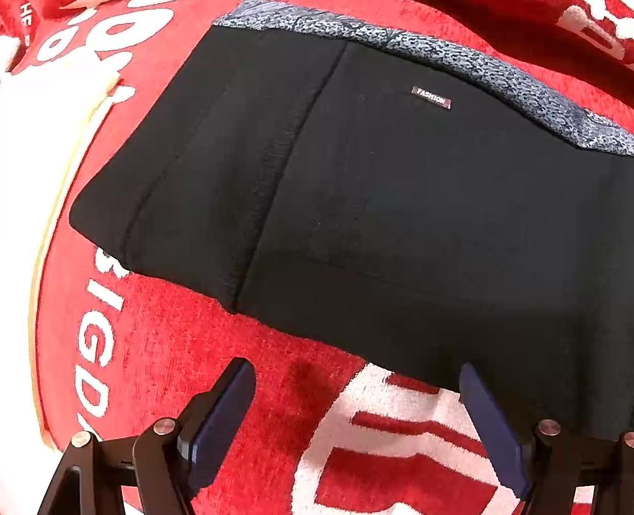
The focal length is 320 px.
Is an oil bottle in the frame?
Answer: no
How much is the distance from the point at column 495, row 292 to the red blanket seen at column 157, row 337? (in centimetres)
Answer: Close to 17.7 centimetres.
